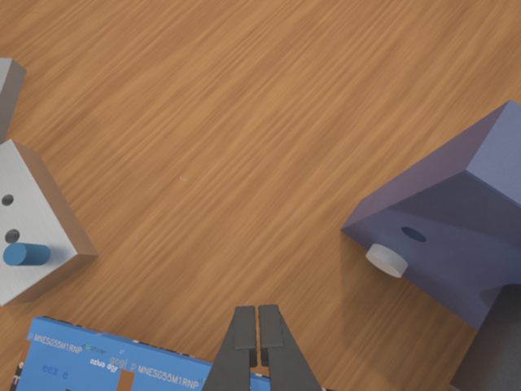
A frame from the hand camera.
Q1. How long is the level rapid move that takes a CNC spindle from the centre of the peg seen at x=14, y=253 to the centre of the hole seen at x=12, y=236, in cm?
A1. 2.2 cm

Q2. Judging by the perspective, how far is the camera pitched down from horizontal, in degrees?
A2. 76°

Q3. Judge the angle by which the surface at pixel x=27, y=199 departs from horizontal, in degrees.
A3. 0°

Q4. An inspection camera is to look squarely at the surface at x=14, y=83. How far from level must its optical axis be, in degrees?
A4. 0°

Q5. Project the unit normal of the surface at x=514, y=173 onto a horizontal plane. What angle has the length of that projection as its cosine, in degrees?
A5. 90°

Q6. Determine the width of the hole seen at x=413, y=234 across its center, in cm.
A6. 1.1 cm

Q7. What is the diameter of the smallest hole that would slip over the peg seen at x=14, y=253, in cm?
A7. 1.2 cm

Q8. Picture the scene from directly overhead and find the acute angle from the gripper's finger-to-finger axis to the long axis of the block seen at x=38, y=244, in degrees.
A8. 56°

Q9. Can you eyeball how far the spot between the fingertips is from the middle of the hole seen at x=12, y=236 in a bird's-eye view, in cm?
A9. 15.0 cm

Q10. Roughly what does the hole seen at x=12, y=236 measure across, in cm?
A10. 0.9 cm

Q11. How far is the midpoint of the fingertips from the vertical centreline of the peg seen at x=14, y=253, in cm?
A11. 13.0 cm

